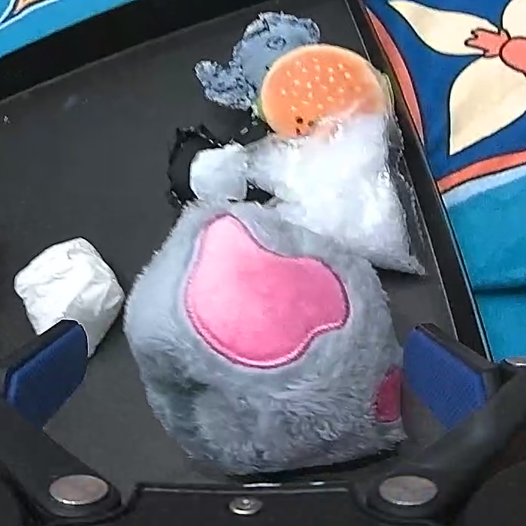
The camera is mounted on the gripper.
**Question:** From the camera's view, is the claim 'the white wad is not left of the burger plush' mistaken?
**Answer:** yes

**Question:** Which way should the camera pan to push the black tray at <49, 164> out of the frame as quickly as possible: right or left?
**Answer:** right

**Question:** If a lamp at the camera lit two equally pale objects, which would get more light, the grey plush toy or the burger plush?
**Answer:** the grey plush toy

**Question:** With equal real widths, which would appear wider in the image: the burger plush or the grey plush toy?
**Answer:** the grey plush toy

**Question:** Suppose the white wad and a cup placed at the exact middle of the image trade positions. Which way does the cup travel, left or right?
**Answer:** left

